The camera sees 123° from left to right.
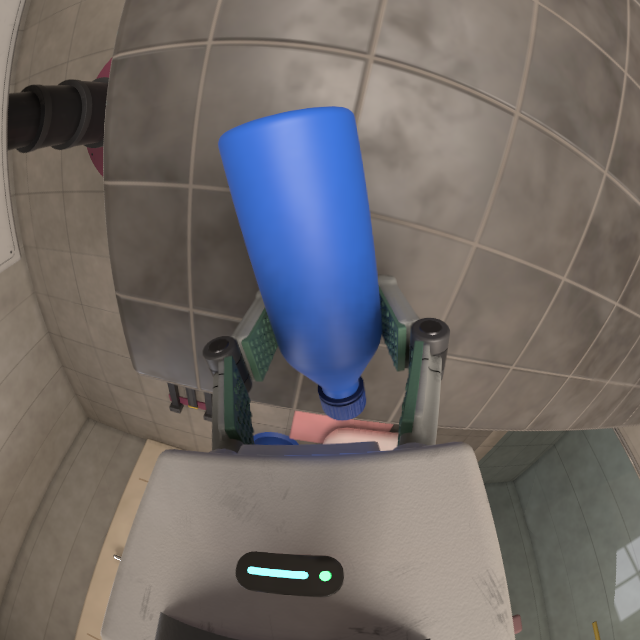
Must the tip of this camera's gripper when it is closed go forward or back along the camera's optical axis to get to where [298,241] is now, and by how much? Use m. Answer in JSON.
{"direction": "back", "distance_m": 0.059}

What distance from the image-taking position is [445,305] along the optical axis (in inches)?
7.62

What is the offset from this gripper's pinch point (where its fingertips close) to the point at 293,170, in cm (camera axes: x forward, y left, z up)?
(-7.3, 1.2, 4.1)

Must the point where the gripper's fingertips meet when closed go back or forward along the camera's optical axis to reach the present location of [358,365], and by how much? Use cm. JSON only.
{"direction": "back", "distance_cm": 2.3}

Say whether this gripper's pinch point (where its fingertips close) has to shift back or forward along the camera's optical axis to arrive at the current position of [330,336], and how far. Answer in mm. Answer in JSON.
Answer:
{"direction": "back", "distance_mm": 37}

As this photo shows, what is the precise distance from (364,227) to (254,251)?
0.140ft

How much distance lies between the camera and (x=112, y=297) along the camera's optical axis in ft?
3.913

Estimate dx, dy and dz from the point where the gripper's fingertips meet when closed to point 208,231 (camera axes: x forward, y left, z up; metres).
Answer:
(0.014, 0.074, 0.050)

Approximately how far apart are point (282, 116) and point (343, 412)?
0.490 feet

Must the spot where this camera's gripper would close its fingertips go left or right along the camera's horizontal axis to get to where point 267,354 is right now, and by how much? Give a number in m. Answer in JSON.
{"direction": "left", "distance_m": 0.029}

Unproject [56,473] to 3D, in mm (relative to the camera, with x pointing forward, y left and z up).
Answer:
(1379, 1944, -1133)

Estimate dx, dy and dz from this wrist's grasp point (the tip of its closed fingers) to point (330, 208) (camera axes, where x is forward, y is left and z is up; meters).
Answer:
(-0.063, 0.000, 0.031)

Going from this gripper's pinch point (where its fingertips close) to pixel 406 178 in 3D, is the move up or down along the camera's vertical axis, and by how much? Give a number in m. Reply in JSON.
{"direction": "up", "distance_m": 0.073}

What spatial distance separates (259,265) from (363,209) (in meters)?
0.045

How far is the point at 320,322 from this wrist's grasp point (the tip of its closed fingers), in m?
0.042

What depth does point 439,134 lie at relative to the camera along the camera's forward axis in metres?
0.133

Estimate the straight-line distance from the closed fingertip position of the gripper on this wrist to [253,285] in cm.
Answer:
6.1

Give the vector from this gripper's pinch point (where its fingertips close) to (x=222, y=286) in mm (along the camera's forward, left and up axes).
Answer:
(36, 70, 17)

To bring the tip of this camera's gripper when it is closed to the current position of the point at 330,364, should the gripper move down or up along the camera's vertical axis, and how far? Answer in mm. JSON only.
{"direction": "down", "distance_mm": 25}

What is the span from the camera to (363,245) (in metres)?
0.110
